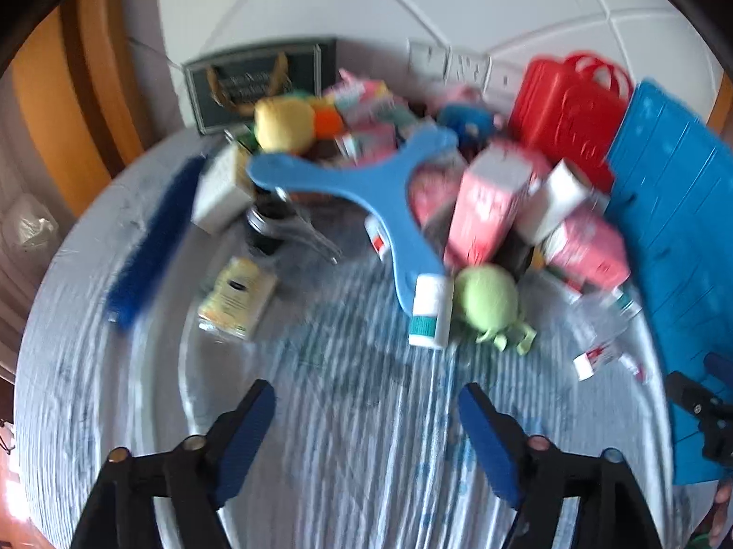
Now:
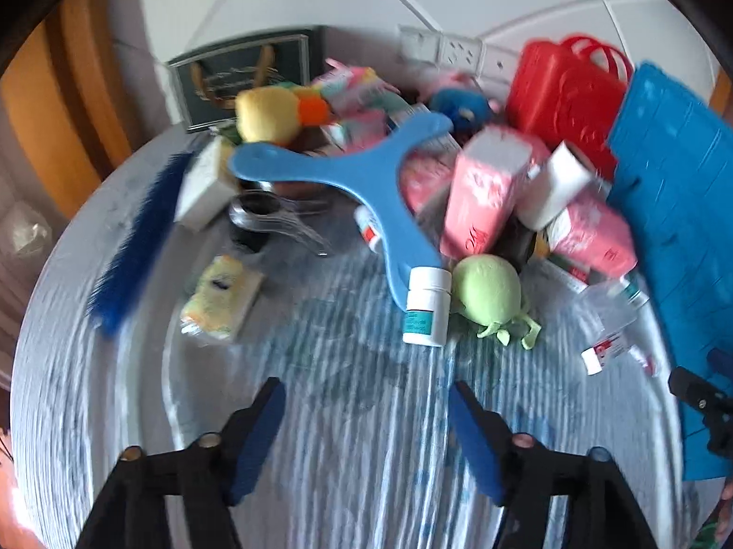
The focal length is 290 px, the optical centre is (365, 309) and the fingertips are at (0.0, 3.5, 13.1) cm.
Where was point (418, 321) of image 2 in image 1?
[422, 325]
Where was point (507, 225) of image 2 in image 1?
[506, 239]
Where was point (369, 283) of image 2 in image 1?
[377, 289]
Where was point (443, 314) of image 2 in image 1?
[446, 319]
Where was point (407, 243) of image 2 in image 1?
[414, 253]
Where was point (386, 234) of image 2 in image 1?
[394, 244]
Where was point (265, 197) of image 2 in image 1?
[281, 204]
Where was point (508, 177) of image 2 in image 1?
[509, 195]
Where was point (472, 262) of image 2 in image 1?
[473, 272]
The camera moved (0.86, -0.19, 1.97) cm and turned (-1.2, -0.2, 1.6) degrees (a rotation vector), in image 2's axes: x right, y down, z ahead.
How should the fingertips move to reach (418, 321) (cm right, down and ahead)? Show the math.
Same point in image 1: (422, 325)
Lens distortion: small
Without the rotation = (422, 325) rotated by (1.2, 0.2, -1.6) degrees = (423, 317)
Disparity in x = 423 − 418 = 5 px, too small to triangulate
Estimated depth ≈ 21.4 cm
Right of the camera = (x − centre x) × depth / focal length = (418 − 365) × 21.4 / 290 = 3.9 cm
Down from the camera = (y − centre y) × depth / focal length = (321 − 309) × 21.4 / 290 = 0.9 cm
From the fingertips = (right, down, depth) − fingertips = (3.9, 0.9, 21.4) − (0.0, 3.5, 13.1) = (3.9, -2.6, 8.3) cm
Between the fingers? no
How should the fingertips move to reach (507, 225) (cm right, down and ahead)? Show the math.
Same point in image 1: (506, 239)
Lens distortion: too large to triangulate
Estimated depth ≈ 27.5 cm
Right of the camera ≈ 15.2 cm
Down from the camera ≈ -9.1 cm
From the fingertips = (right, down, depth) − fingertips = (15.2, -9.1, 27.5) − (0.0, 3.5, 13.1) = (15.2, -12.6, 14.4) cm
Between the fingers? no
